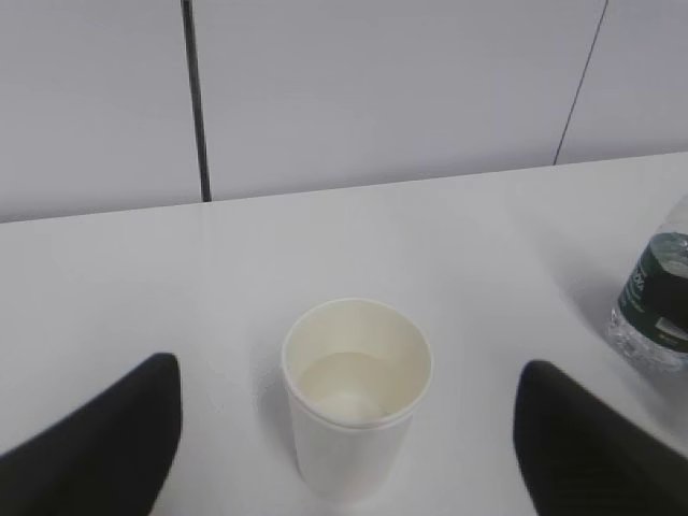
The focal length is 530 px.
So how long's the cup at (357, 360)? No need to be exact.
4 inches.

